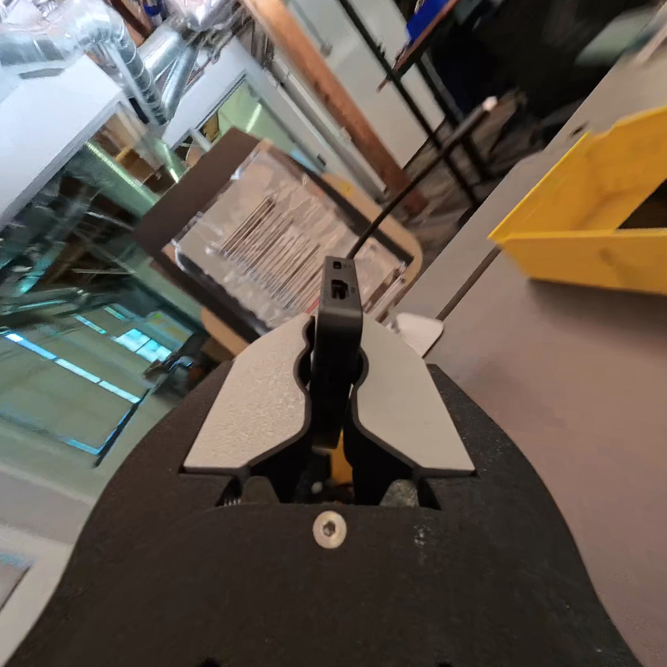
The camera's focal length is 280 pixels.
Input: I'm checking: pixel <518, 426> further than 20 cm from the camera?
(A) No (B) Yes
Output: B
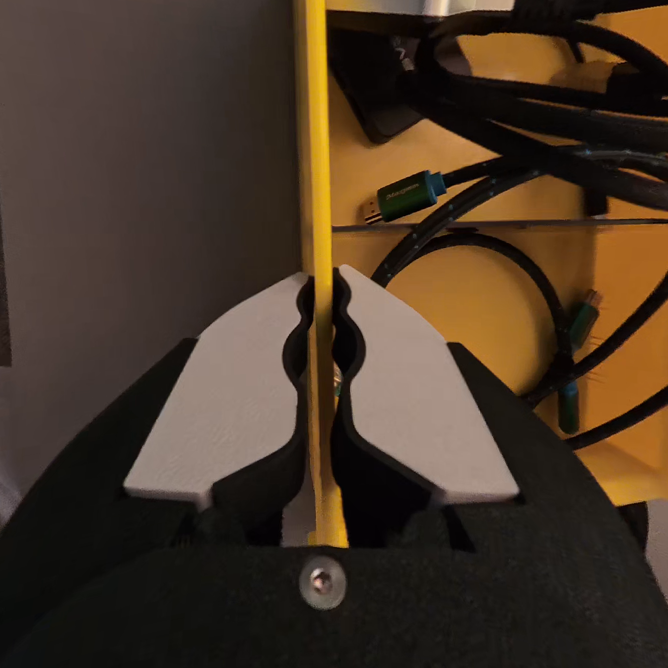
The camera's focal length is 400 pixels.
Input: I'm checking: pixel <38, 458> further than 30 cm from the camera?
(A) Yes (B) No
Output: B
